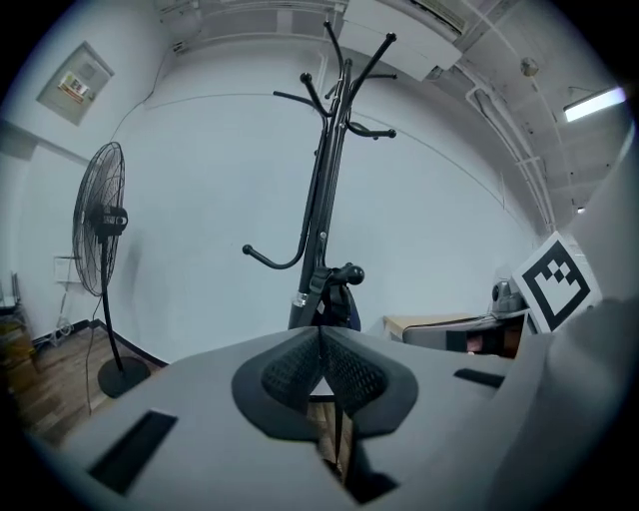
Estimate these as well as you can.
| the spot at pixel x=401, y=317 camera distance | 0.925m |
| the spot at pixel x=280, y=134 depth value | 0.843m |
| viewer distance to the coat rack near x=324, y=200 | 0.279m |
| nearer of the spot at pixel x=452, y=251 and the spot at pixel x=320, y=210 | The spot at pixel x=320, y=210 |
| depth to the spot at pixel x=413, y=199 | 1.008m |
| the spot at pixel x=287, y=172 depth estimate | 0.850m |
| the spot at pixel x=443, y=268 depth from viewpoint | 1.059m |
